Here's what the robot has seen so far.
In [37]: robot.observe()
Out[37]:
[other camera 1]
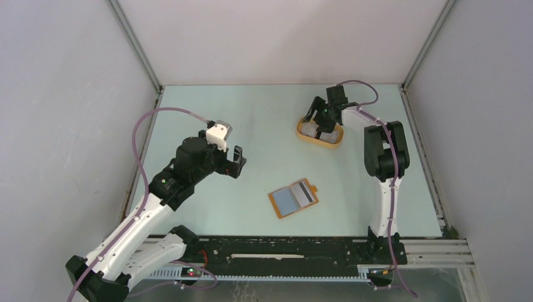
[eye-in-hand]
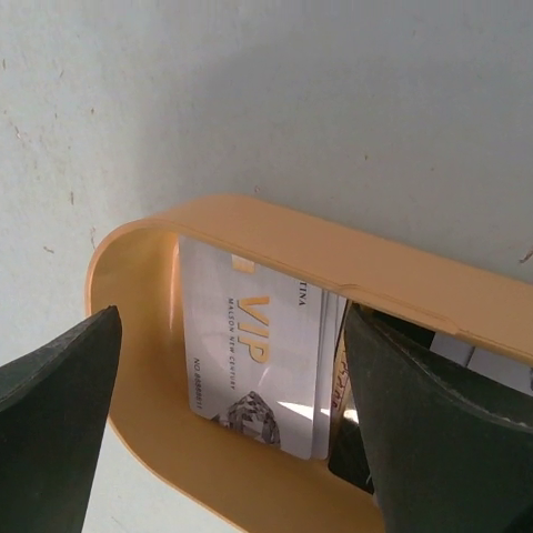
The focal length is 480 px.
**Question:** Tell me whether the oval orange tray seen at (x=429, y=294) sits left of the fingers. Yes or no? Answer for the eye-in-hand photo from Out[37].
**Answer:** No

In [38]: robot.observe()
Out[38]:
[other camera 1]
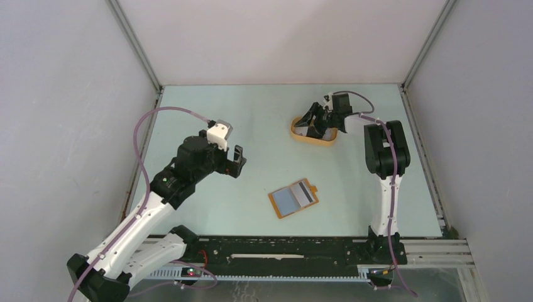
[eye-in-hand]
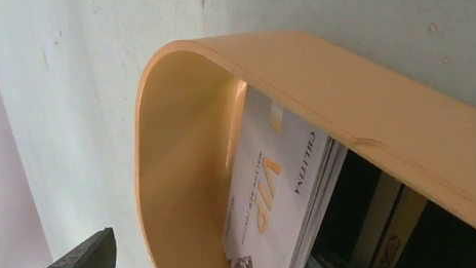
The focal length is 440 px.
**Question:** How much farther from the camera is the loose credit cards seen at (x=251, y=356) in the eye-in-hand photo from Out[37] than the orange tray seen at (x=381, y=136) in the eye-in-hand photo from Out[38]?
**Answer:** 0.089 meters

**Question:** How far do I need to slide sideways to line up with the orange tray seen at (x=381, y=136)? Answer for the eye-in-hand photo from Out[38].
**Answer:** Right: 0.033 meters

